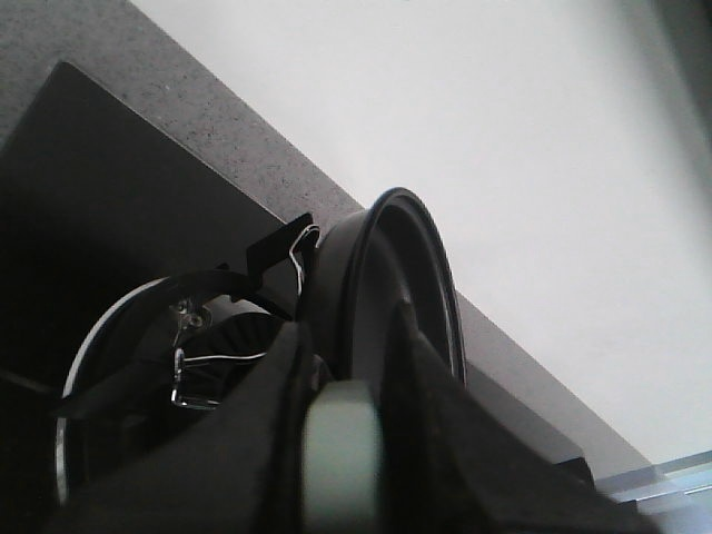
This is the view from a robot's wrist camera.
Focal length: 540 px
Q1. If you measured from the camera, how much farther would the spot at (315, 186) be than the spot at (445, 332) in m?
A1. Approximately 0.191 m.

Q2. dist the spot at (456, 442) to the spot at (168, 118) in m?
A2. roughly 0.331 m

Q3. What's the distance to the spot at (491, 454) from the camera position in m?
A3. Around 0.072 m.

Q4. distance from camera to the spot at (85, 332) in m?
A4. That's 0.238 m.

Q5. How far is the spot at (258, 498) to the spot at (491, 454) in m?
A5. My estimate is 0.032 m.

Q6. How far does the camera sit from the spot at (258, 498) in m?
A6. The spot at (258, 498) sits about 0.057 m away.

